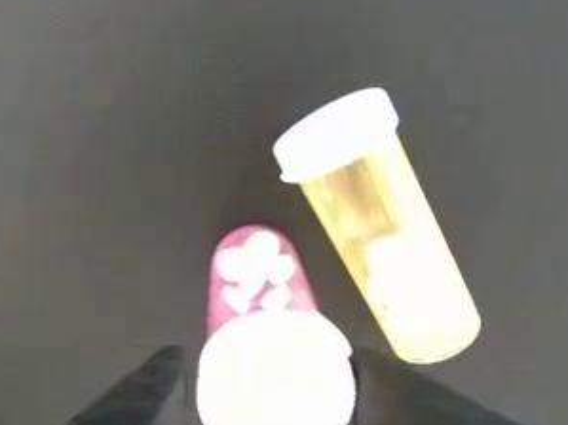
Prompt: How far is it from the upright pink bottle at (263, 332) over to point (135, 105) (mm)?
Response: 70 millimetres.

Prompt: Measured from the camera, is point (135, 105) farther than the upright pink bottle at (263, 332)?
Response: Yes.

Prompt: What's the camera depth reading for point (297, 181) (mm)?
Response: 137 millimetres.

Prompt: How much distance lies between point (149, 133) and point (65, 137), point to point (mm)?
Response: 19 millimetres.

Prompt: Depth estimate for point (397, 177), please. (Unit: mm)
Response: 139 millimetres.

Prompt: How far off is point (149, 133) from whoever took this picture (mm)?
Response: 143 millimetres.

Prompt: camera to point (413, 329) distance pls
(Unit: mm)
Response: 148 millimetres.

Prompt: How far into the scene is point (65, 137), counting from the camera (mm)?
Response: 140 millimetres.

